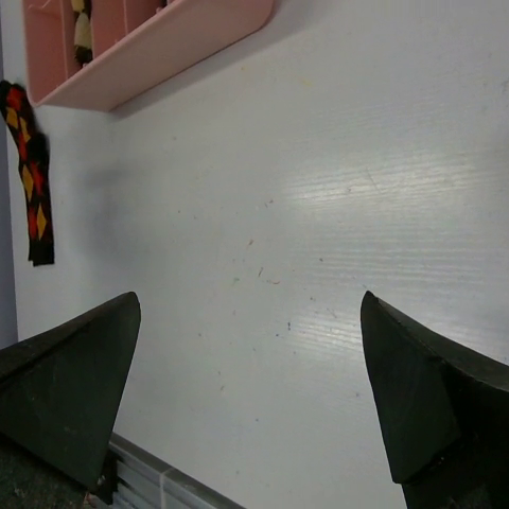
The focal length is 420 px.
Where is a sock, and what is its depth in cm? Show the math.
Location: (15, 106)
Endpoints: (16, 84), (50, 263)
Apparent size = √((50 - 16)² + (263 - 84)²) = 182 px
Physical size ≈ 29.9 cm
Depth = focal length × physical size / apparent size = 420 × 29.9 / 182 = 69.0 cm
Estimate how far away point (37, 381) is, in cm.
8.4
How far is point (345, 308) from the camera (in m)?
0.305
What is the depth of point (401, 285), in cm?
27.6
